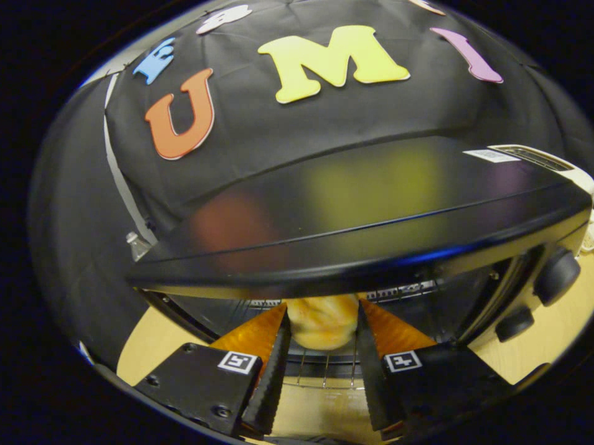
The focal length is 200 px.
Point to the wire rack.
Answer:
(323, 379)

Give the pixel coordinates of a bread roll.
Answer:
(322, 321)

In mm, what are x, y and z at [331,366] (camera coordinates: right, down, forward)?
(27, 163, 143)

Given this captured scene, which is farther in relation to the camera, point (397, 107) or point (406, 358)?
point (397, 107)

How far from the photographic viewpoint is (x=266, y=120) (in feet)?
1.392

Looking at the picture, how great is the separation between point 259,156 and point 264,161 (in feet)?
0.066

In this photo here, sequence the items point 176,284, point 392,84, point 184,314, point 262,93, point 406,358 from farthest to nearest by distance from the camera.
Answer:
point 262,93
point 392,84
point 184,314
point 176,284
point 406,358

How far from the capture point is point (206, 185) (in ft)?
1.710

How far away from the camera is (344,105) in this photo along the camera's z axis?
375 millimetres

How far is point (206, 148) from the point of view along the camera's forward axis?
477 mm

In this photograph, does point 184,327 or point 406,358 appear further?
point 184,327

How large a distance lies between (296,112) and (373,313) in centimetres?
47.5

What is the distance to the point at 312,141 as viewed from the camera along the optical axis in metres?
0.427

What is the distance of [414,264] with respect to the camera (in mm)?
59

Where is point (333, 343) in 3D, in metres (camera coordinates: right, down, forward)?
(0.022, 0.098, 0.113)

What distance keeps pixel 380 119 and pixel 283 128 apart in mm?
228

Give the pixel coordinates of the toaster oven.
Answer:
(356,246)

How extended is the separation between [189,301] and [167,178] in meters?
0.553

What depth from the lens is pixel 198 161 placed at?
19.49 inches

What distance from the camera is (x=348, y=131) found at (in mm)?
400
